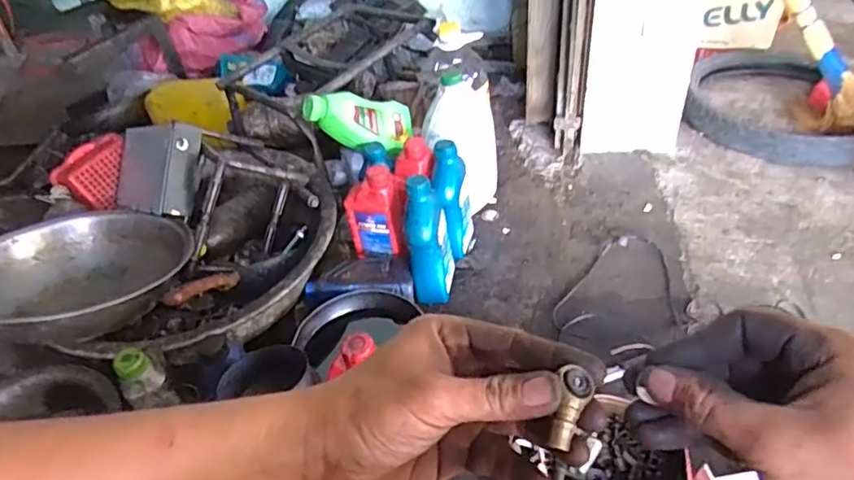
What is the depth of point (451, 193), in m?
1.084
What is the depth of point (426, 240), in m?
1.016
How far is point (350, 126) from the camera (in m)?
1.109
